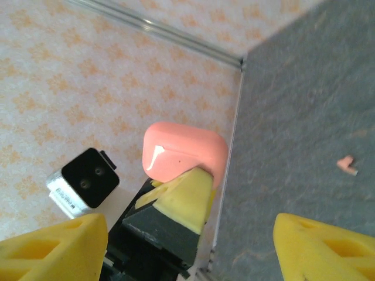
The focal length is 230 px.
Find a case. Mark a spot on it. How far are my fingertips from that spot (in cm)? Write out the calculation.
Where the fingertips would meet: pixel (190, 224), depth ≈ 9.3 cm
Case: pixel (184, 151), depth ≈ 15.0 cm
Ahead = object depth - fingertip depth = 15.0 - 9.3 = 5.7 cm
Right of the fingertips ≈ -0.4 cm
Down from the fingertips ≈ -2.7 cm
Total distance = sqrt(ahead^2 + right^2 + down^2) = sqrt(5.7^2 + (-0.4)^2 + (-2.7)^2) = 6.3 cm
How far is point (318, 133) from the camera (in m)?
0.44
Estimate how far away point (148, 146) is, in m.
0.16
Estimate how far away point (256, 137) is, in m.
0.61
